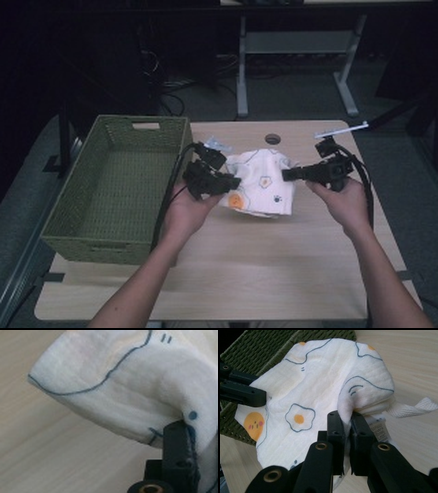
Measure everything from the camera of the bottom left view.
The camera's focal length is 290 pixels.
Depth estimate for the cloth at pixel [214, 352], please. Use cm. approx. 11.5 cm
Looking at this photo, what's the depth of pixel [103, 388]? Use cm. approx. 10.0 cm
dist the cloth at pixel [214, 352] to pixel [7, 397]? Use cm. approx. 24.0 cm
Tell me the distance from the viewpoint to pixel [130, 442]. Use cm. approx. 27.4 cm
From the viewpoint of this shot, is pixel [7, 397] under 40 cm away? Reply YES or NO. YES
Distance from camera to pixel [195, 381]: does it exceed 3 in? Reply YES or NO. YES
